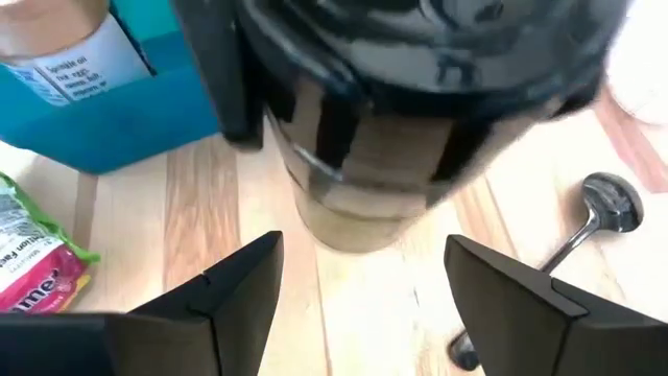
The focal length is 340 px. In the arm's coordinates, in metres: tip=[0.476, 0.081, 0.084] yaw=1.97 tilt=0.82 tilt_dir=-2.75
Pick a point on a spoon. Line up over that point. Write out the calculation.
Spoon: at (611, 197)
Where the gripper would land: (367, 247)
Offset right in the picture ≈ 0.166 m
Offset up in the picture ≈ 0.058 m
Picture right, in the arm's axes = (cos(yaw), sin(yaw)) = (cos(1.97), sin(1.97)) = (-0.389, 0.921)
Picture up, in the arm's axes = (-sin(yaw), cos(yaw)) = (-0.921, -0.389)
Move = offset right × picture right + offset up × picture up = 0.166 × (-0.389, 0.921) + 0.058 × (-0.921, -0.389) = (-0.118, 0.130) m
Target = tip + move = (0.476, 0.081) + (-0.118, 0.130) = (0.358, 0.211) m
Distance to move = √((-0.118)² + 0.130²) = 0.176 m
Lined up already (within 0.02 m)? 0.176 ≥ 0.02, so no
